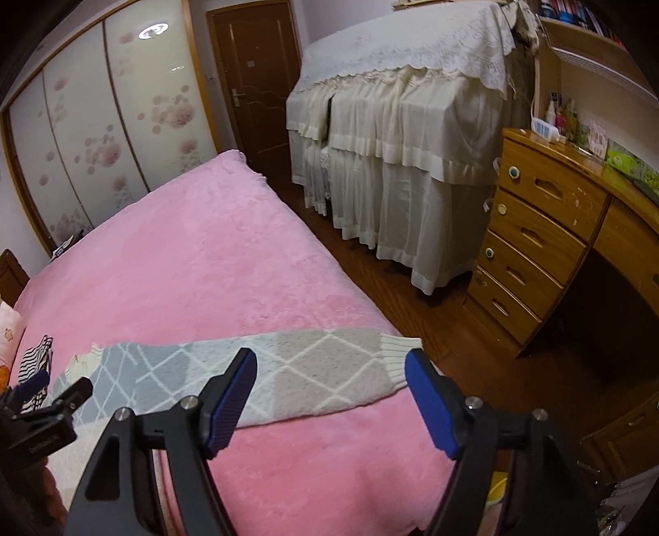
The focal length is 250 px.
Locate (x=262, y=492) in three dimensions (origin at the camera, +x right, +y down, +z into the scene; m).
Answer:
(-0.076, 0.228, 0.199)

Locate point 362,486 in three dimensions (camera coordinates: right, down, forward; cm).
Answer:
(3.2, 20.6, 19.6)

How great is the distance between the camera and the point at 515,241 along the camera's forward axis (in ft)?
1.971

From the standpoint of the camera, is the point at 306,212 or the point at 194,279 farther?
the point at 306,212

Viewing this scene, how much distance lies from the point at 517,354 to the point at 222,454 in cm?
96.2

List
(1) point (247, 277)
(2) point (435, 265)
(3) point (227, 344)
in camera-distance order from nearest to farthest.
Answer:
(3) point (227, 344), (1) point (247, 277), (2) point (435, 265)

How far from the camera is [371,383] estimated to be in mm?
275

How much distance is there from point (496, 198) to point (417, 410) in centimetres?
66.8

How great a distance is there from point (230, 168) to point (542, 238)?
1218 millimetres

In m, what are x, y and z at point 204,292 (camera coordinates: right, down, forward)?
(-0.240, 0.014, 0.438)

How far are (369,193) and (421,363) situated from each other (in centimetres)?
100.8

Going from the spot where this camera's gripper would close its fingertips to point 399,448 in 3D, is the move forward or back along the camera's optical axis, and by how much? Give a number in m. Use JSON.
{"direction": "forward", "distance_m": 0.088}

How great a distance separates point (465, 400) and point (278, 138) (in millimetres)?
3005

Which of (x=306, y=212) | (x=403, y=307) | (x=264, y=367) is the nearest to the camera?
(x=264, y=367)

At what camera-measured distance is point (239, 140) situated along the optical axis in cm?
227.7

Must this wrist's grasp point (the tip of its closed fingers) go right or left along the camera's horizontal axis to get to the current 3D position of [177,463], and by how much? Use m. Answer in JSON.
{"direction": "left", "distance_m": 0.043}

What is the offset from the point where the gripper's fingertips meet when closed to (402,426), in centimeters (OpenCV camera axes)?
(7.6, 11.7, 10.5)

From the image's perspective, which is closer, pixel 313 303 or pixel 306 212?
pixel 313 303

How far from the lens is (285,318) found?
37.4cm

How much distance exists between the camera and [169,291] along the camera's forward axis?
46.0 centimetres

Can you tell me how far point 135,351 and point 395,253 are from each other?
0.999 metres

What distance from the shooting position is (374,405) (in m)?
0.258

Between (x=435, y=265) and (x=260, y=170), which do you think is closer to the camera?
(x=435, y=265)

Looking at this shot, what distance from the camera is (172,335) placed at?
1.238 ft

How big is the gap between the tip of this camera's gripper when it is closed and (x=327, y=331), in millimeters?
212

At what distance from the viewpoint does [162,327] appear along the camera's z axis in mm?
394

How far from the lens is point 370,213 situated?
1.062m
